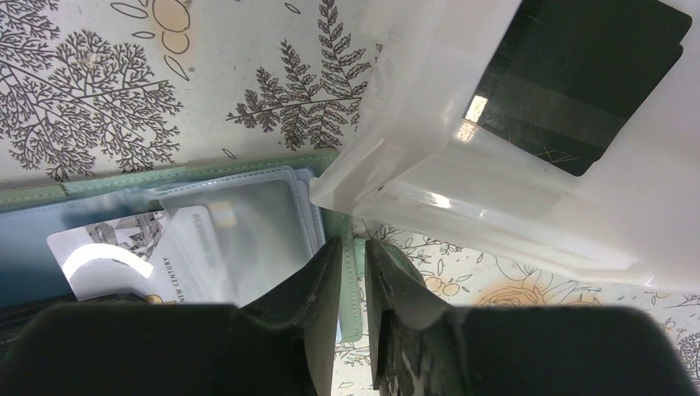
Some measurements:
[request] Given the spot at (362, 238) and the spot at (118, 33), return the one farther from the camera.
[reply] The spot at (362, 238).
[request] Which is further off, the spot at (98, 143) or the spot at (672, 233)?
[reply] The spot at (672, 233).
[request] please estimate depth for the spot at (640, 49)
(Unit: centimeters)
[reply] 12.1 centimeters.
[request] Does the spot at (602, 56) lie farther from the camera than the spot at (510, 304)? Write 1 for yes and 0 for no.
[reply] 0
